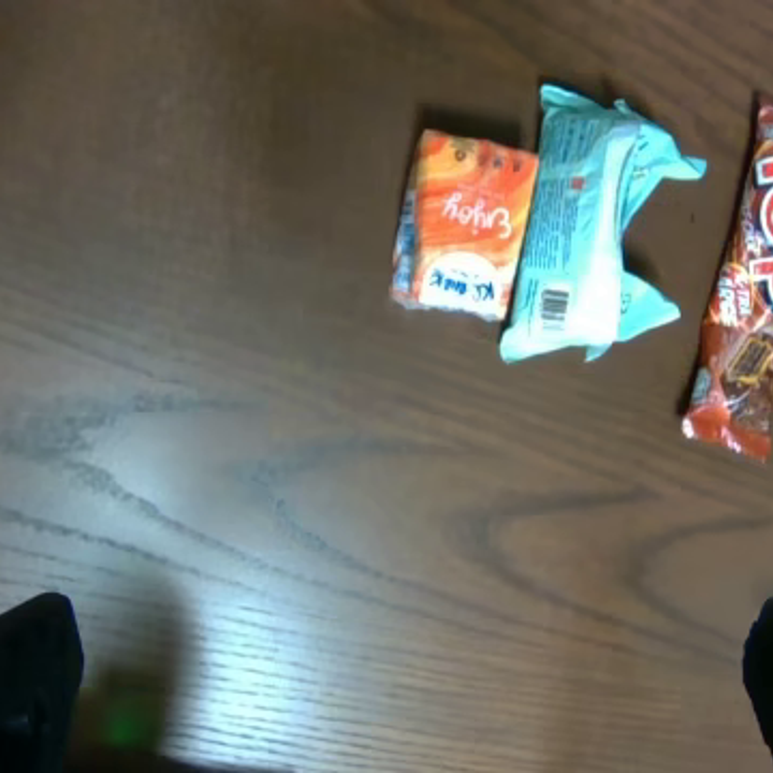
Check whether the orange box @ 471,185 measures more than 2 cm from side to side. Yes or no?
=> yes
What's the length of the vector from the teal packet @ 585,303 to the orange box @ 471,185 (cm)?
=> 7.3 cm
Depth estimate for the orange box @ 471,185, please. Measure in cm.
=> 29.8 cm
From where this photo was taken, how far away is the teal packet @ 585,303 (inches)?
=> 12.3 in
